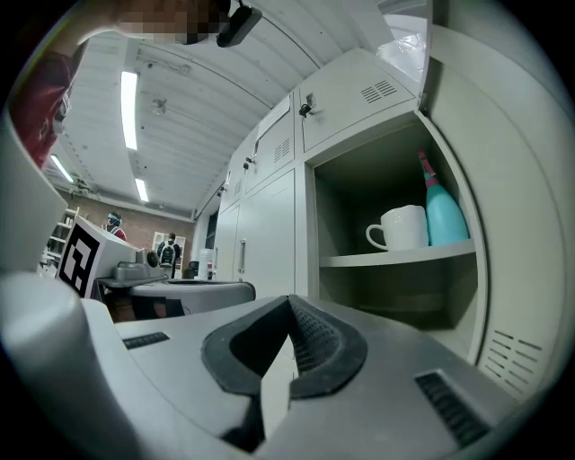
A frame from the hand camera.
The camera is separated from the locker at x=359, y=175 by 12.4 in.
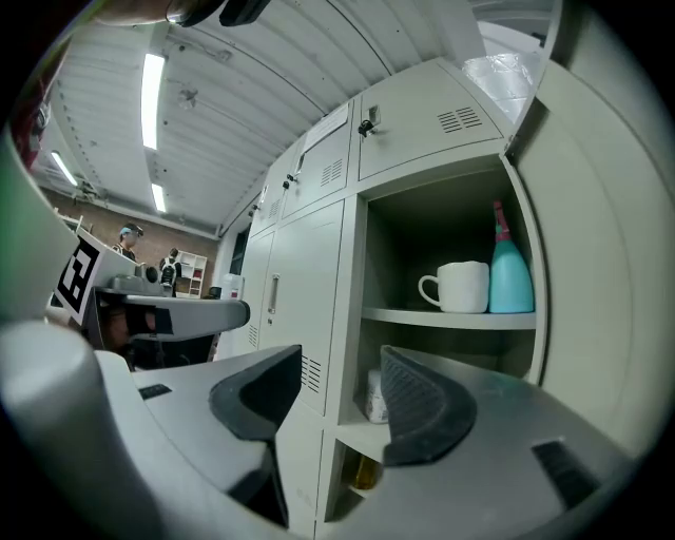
The camera is separated from the white container at x=374, y=400 by 8.8 in.
